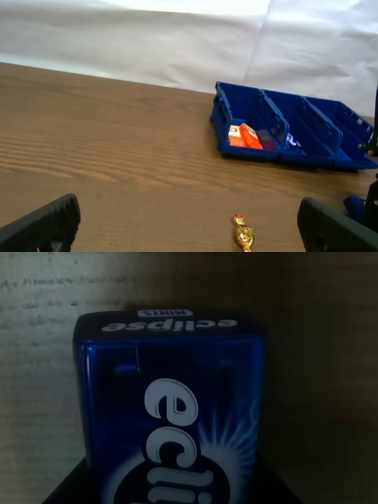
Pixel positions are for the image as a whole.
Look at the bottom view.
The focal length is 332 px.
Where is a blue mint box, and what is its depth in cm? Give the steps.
Position in the image: (174, 418)
Edges: (83, 419), (258, 419)
Apparent span = 258 − 83 = 175 px
True span ≈ 3.6 cm
Depth = focal length × true span / apparent span = 332 × 3.6 / 175 = 6.8 cm
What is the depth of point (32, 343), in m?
0.093
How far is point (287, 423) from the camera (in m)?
0.100
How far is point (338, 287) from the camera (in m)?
0.091
